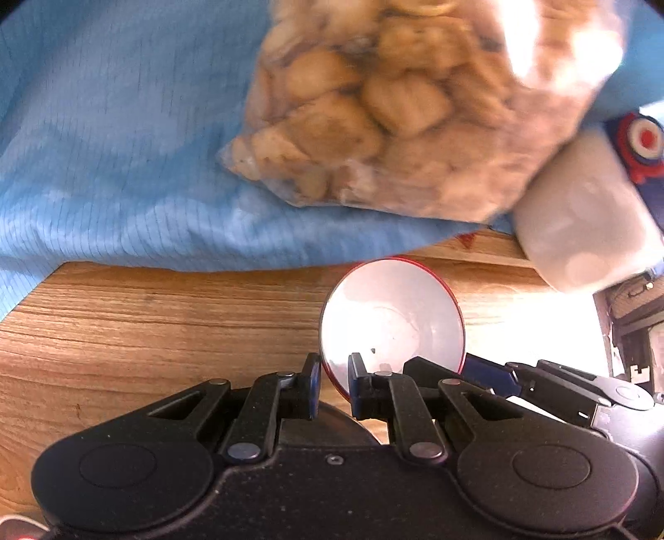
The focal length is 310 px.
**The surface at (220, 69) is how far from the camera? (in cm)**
Close to 13.0 centimeters.

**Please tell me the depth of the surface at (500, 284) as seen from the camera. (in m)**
Close to 0.276 meters.

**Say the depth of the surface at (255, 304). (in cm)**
That's 19.9 centimeters.

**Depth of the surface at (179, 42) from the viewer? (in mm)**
It's 111 millimeters away.

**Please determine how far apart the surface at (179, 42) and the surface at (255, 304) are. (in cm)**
About 16.9 centimeters, straight-line.

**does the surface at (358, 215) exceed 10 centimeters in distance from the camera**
yes

